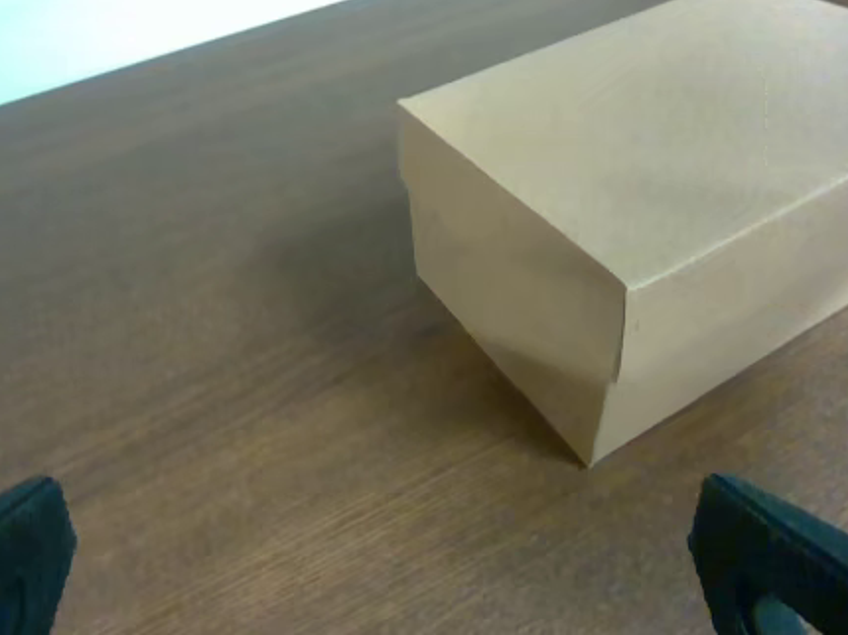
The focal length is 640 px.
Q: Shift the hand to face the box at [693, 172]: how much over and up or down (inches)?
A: 4.0 right / 0.5 up
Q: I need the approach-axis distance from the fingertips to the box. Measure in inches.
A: 5.3
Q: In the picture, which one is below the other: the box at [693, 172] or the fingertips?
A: the fingertips
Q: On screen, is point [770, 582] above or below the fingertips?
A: below
